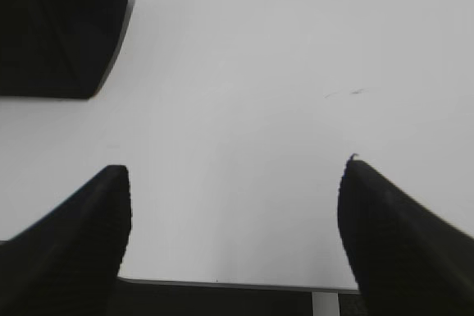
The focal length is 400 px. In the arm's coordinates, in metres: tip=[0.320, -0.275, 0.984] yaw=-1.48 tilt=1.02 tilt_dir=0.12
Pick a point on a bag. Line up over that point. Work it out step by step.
Bag: pixel (42, 11)
Going straight down, the gripper lands at: (242, 302)
Offset right in the image ≈ -0.150 m
Offset up in the image ≈ 0.195 m
Image right, in the arm's axes = (cos(yaw), sin(yaw)) = (cos(-1.48), sin(-1.48)) = (0.091, -0.996)
Image up, in the arm's axes = (-sin(yaw), cos(yaw)) = (0.996, 0.091)
Move = offset right · image right + offset up · image up = -0.150 · (0.091, -0.996) + 0.195 · (0.996, 0.091) = (0.181, 0.167) m
Goal = tip + move = (0.320, -0.275) + (0.181, 0.167) = (0.501, -0.108) m
Distance to move = √(0.181² + 0.167²) = 0.246 m
Lined up to begin with (within 0.02 m)? 0.246 ≥ 0.02, so no
